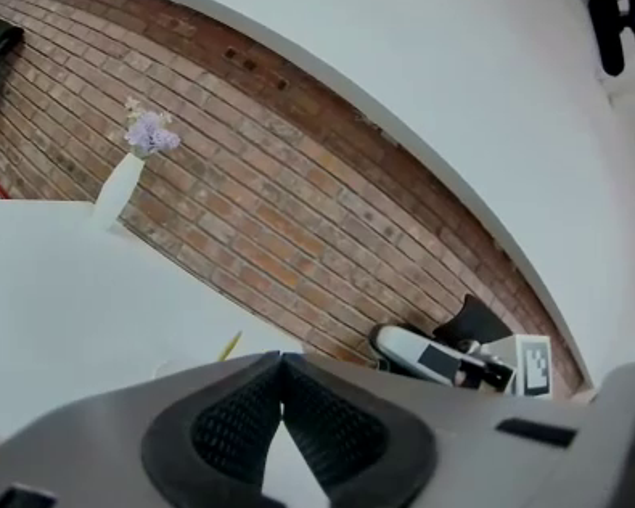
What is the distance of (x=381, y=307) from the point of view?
32.62 inches

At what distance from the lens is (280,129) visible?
2.152ft

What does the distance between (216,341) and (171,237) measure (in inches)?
14.22

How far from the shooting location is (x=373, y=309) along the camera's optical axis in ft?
2.70

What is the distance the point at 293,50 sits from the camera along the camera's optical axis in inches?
20.68

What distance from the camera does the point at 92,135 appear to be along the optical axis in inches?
20.81

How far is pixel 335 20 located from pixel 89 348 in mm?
894

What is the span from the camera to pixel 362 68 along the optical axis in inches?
21.06

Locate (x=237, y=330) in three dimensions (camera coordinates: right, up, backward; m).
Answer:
(-0.201, -0.200, -0.590)

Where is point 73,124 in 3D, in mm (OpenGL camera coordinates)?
(-810, 427, -501)

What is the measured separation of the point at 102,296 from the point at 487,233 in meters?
1.20

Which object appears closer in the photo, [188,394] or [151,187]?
[188,394]

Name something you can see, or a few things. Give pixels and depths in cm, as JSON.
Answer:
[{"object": "wall", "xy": [296, 159], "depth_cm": 68.2}]

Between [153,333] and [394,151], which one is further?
[394,151]

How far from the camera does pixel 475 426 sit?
54mm

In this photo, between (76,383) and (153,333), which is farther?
(153,333)

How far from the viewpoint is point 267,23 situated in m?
0.46

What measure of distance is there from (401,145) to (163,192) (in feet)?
2.51
